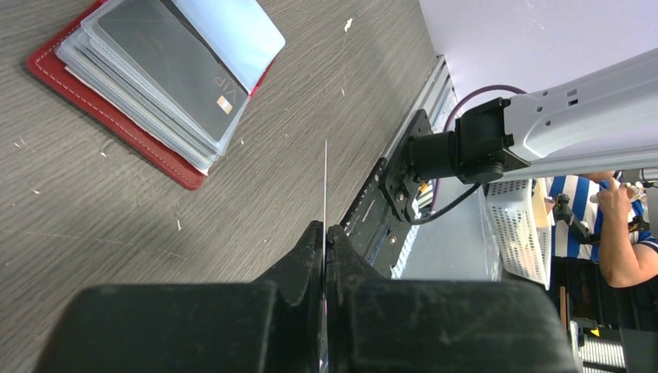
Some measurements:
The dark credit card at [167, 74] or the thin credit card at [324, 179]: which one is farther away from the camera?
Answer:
thin credit card
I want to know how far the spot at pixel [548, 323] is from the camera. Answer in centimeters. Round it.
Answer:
3
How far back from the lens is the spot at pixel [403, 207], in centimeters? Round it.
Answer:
44
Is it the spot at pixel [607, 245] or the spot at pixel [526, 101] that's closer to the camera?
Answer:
spot at pixel [526, 101]
